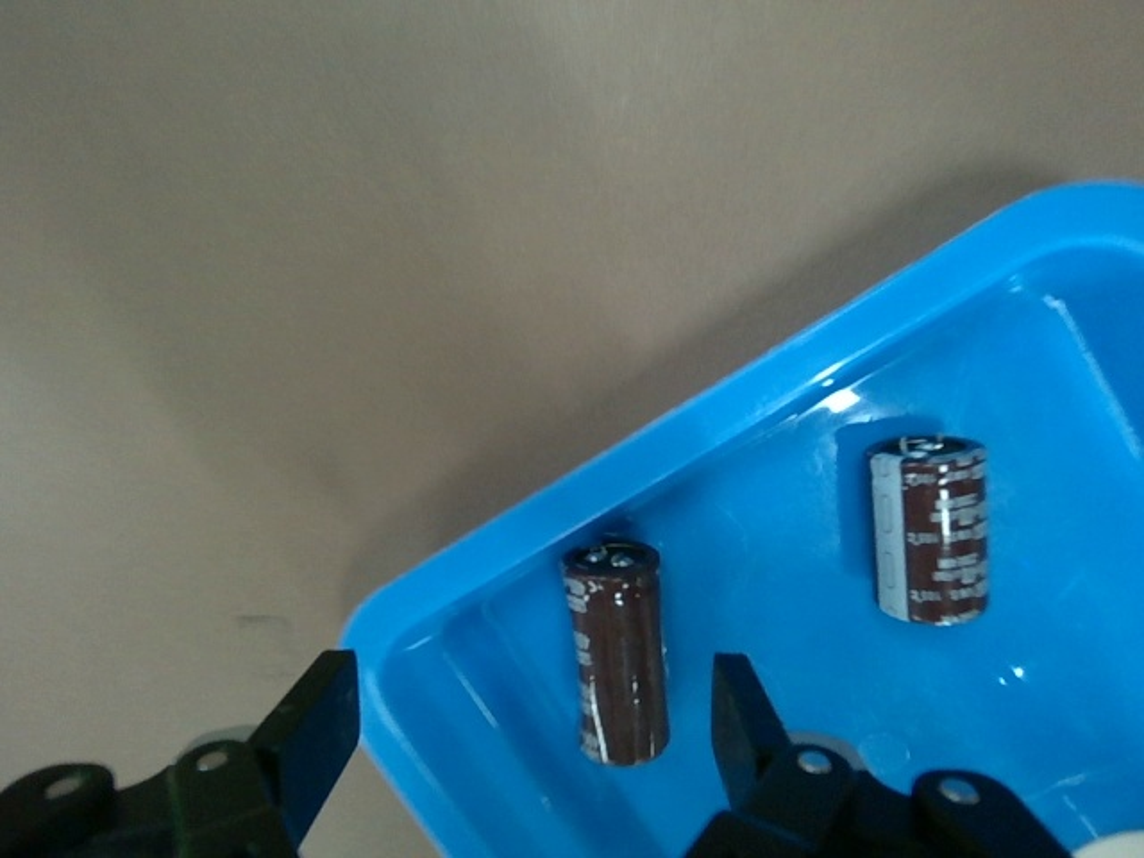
The picture puts the brown capacitor at a depth of 197 mm.
Side to side, the width of the brown capacitor is about 25 mm.
Judging from the image, the brown capacitor is about 67 mm long.
